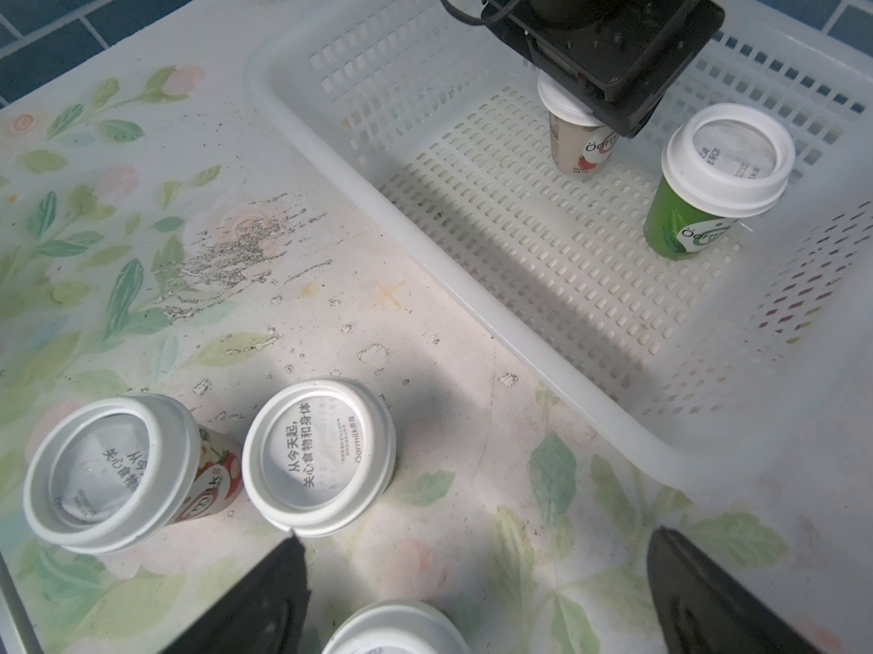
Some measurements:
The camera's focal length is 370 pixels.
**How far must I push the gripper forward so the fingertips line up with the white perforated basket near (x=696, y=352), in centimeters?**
Roughly 15 centimeters ahead of the tips.

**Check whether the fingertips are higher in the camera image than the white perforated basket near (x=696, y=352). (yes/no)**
No.

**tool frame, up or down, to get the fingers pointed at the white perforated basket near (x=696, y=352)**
Go down.

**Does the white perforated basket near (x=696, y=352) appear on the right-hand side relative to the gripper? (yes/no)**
yes

